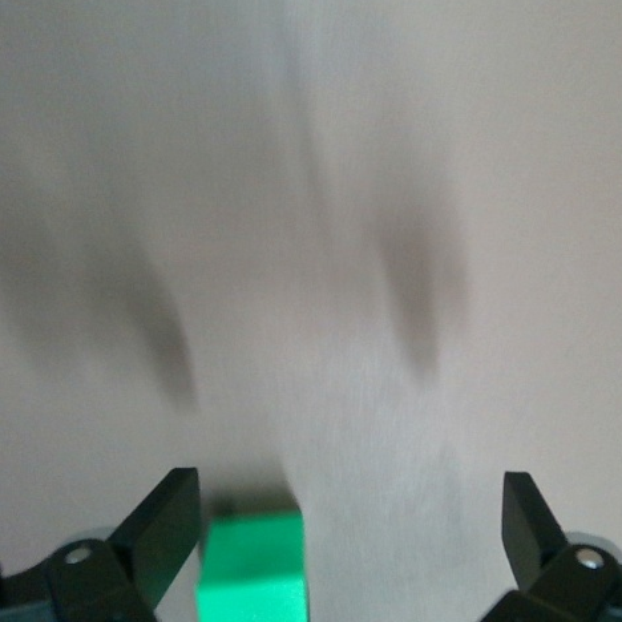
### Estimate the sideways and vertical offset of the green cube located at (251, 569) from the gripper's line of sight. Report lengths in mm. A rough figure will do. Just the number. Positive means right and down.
[-35, 27]

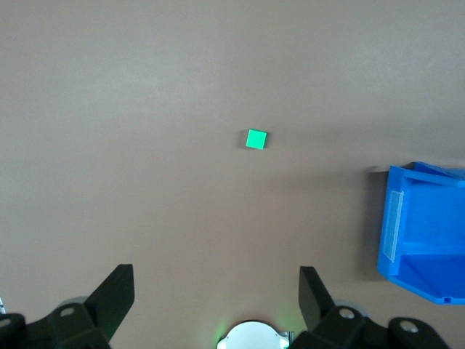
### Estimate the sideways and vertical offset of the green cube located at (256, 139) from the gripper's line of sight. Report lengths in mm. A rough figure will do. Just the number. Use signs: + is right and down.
[53, -104]

